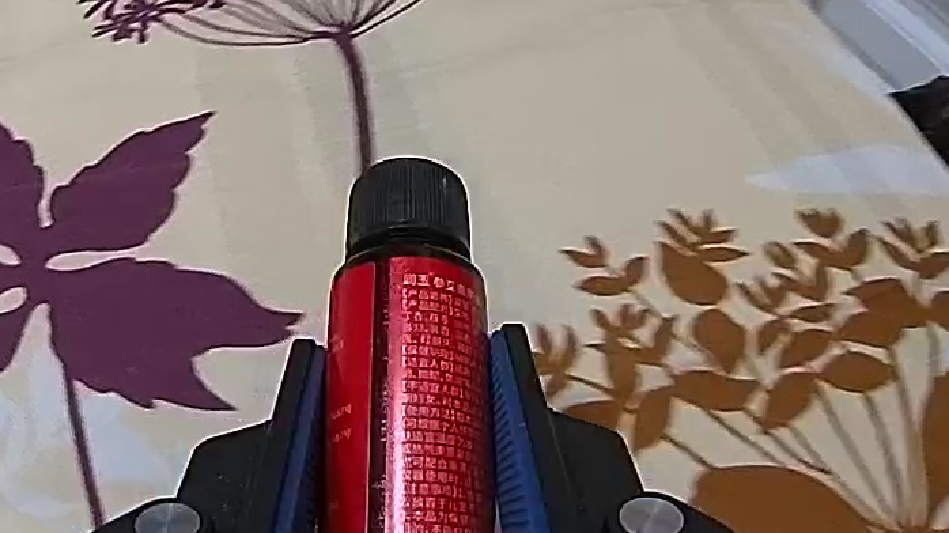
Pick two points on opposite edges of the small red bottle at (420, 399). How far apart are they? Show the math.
Real size: about 2.2 cm
Endpoints: (324, 399), (490, 399)
Apparent size = 490 - 324 = 166 px
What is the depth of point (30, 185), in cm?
22.4
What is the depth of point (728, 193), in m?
0.223
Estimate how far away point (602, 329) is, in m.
0.192
